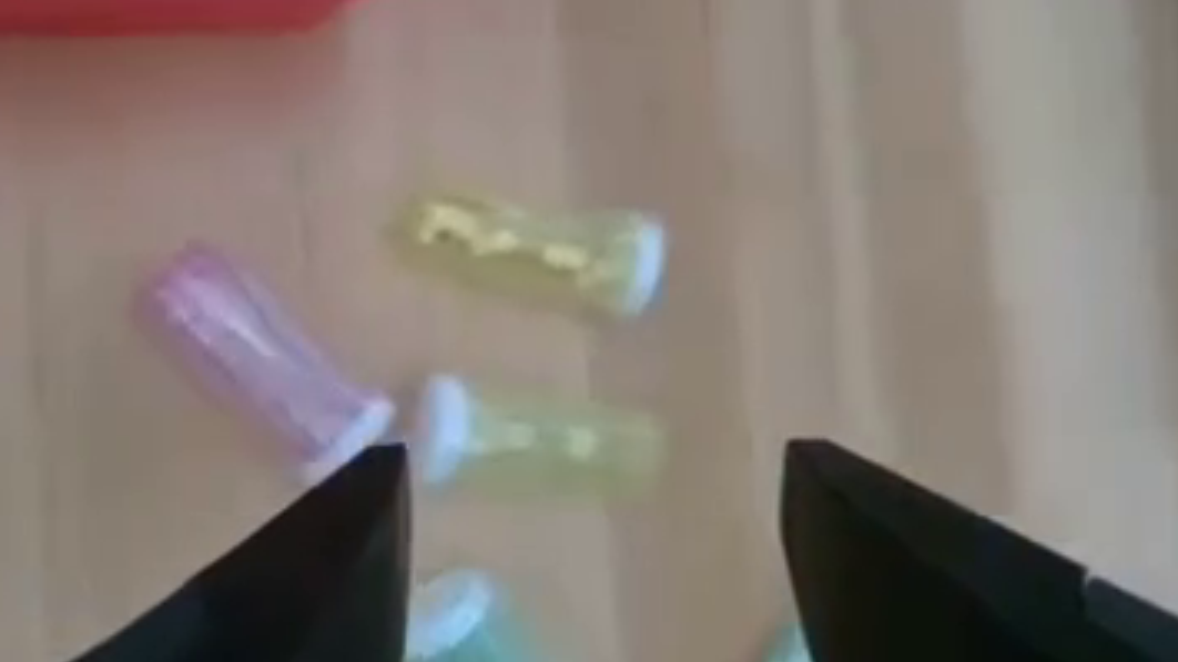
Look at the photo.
(1) Is the yellow vial at pixel [557, 261] too wide relative to a 5 cm gripper opening? Yes or no?
Solution: no
(2) Compared to the yellow vial at pixel [557, 261], does the pink vial at pixel [211, 304] lie to the left or the right in this wrist-camera image?
Solution: left
